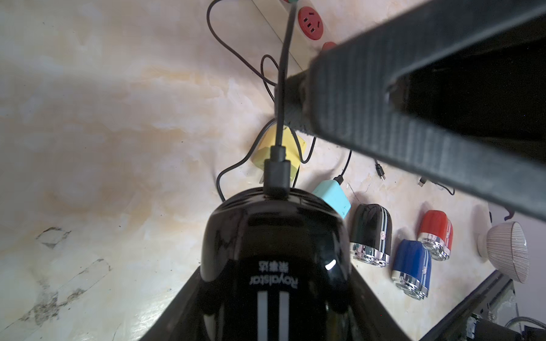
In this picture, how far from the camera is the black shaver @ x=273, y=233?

6.6 cm

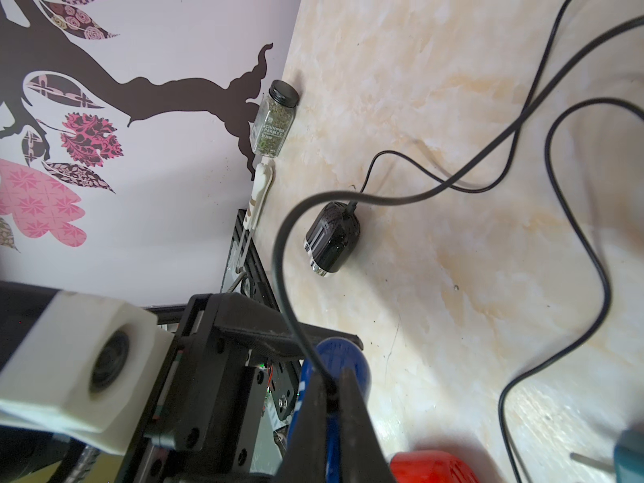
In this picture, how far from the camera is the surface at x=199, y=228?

63.7 cm

